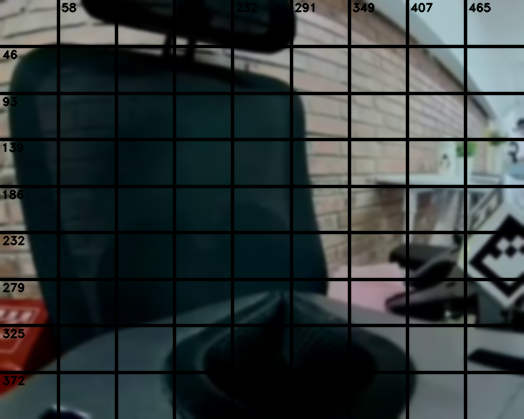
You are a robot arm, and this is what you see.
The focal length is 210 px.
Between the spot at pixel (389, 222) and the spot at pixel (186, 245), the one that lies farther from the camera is the spot at pixel (389, 222).
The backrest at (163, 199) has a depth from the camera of 11.6 in.
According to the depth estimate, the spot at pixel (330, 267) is 27.2 in from the camera.
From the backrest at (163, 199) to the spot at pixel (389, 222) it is 36.7 in.
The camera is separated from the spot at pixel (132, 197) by 10.7 in.
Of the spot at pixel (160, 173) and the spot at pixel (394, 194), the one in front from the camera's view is the spot at pixel (160, 173).
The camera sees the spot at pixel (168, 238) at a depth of 11.3 in.
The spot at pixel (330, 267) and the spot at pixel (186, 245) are 21.5 in apart.
